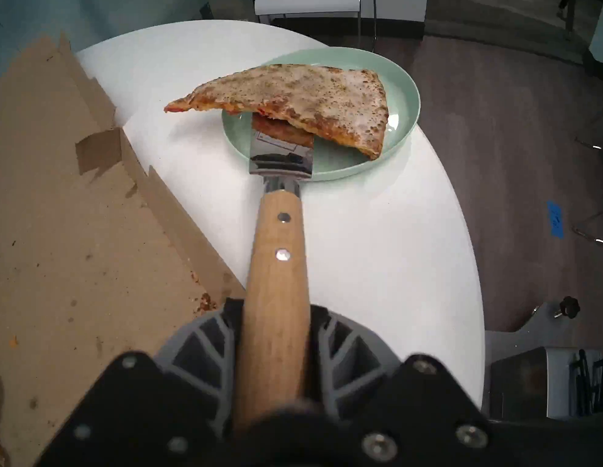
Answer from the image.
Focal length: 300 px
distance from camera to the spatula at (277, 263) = 12.4 centimeters
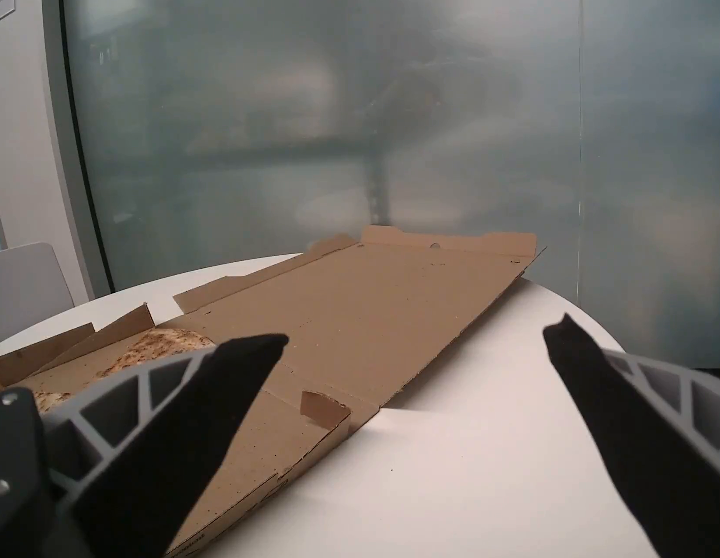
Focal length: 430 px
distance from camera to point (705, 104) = 61.8 centimeters
